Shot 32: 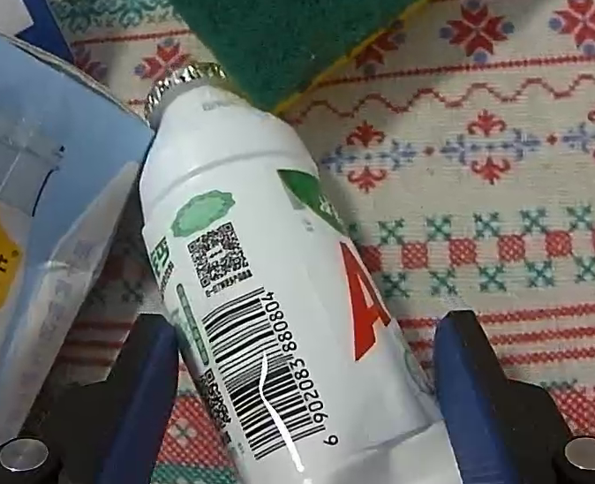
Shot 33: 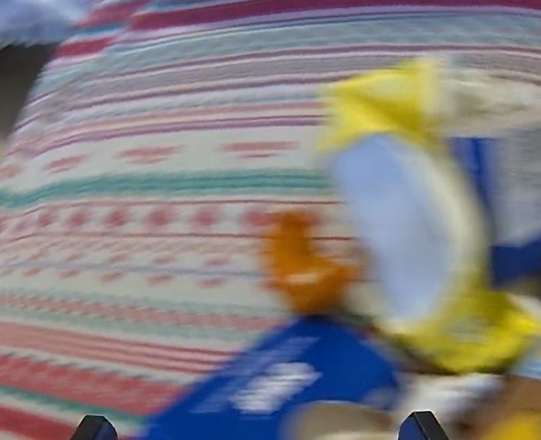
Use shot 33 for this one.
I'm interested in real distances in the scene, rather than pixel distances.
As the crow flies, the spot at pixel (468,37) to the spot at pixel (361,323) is 18.2 cm.
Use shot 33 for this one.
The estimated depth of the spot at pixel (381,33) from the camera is 25.8 cm.
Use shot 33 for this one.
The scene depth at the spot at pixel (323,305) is 18.7 cm.
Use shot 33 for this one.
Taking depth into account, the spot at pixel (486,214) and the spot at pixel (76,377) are 20.8 cm apart.
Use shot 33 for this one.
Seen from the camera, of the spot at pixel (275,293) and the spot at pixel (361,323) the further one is the spot at pixel (275,293).
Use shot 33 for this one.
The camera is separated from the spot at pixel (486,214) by 14.3 cm.
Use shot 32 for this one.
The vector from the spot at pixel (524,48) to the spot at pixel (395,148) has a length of 3.9 cm.
